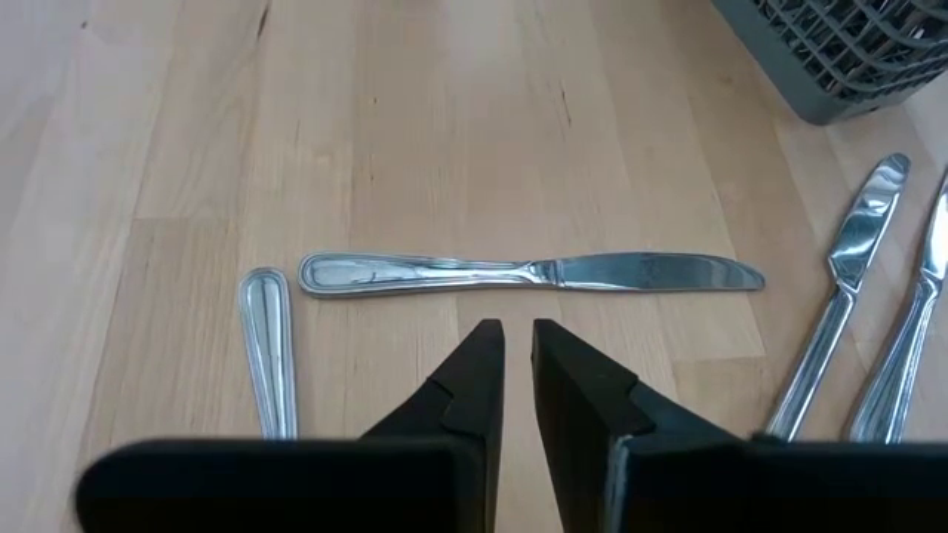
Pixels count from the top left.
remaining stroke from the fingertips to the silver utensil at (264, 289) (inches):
3.5
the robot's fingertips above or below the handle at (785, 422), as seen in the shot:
above
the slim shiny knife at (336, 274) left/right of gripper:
left
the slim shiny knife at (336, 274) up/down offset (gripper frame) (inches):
down: 0.8
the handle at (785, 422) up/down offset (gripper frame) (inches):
down: 3.1
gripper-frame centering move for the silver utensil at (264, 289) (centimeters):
left: 9.8; down: 2.5
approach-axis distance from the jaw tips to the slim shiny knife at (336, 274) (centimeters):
9.6
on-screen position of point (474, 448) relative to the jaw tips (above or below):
below
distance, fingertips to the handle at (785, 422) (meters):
0.164
